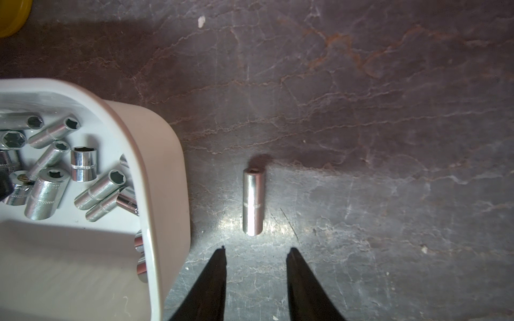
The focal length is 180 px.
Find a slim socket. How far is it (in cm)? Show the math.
Position in the image: (252, 201)
Edges: (242, 201), (264, 201)
Apparent size = 264 - 242 = 22 px
True size ≈ 1.8 cm
Depth = focal length * true size / apparent size = 180 * 1.8 / 22 = 14.7 cm
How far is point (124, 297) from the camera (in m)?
0.153
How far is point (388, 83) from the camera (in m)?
0.123
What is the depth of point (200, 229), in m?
0.167
